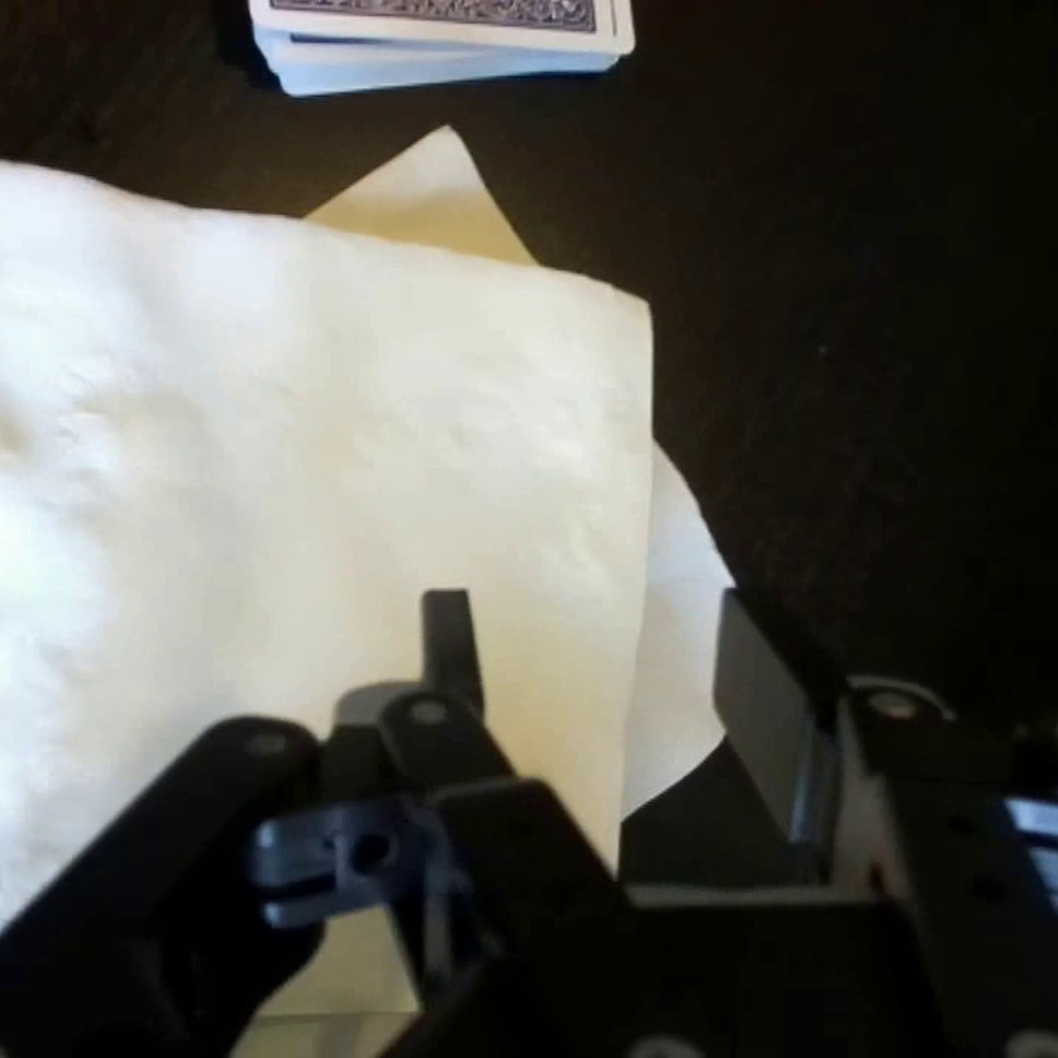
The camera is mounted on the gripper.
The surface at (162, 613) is 21 mm above the work surface.
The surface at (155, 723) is 27 mm above the work surface.
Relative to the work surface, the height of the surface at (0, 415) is 25 mm.
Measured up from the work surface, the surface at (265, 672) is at 22 mm.
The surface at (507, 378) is 21 mm above the work surface.
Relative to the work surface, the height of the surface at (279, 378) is 21 mm.
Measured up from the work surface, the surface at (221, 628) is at 20 mm.
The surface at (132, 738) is 27 mm above the work surface.
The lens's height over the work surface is 233 mm.
